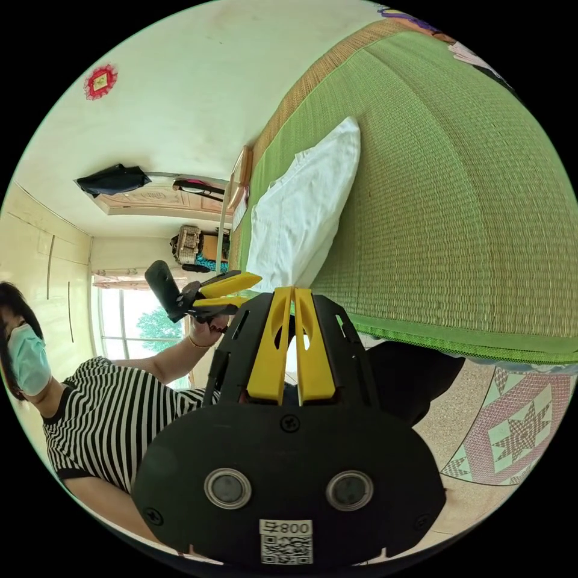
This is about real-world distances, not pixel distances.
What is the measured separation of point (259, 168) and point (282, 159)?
31.5 centimetres

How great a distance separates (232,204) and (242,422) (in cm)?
118.3

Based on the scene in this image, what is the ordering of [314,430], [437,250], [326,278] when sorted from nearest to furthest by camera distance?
1. [314,430]
2. [437,250]
3. [326,278]

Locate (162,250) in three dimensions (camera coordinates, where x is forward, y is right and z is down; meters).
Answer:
(2.326, -2.166, -0.738)

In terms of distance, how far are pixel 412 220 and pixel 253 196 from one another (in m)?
0.772

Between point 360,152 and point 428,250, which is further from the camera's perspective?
point 360,152

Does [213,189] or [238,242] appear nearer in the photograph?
[238,242]

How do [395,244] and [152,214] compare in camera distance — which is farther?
[152,214]

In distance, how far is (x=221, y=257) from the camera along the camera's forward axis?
7.758 feet

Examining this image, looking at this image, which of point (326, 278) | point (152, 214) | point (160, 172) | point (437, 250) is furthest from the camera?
point (152, 214)

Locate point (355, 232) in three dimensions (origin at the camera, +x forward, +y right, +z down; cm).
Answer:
(23.1, 9.8, -9.1)

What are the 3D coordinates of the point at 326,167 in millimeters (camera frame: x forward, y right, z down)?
(264, 70, -240)

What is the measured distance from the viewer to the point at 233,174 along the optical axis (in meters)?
1.043

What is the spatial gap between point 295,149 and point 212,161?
953mm

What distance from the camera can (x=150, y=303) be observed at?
240.7 cm

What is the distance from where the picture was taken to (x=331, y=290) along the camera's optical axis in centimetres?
27.3

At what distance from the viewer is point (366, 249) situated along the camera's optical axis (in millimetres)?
213

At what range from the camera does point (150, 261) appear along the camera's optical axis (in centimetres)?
225.0

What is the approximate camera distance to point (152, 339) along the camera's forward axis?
247.3 cm

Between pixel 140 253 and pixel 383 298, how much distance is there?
11.084 ft

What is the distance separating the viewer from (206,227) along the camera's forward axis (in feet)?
6.971

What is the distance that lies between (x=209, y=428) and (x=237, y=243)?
3.263ft

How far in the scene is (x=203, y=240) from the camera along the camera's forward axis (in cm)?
218.5
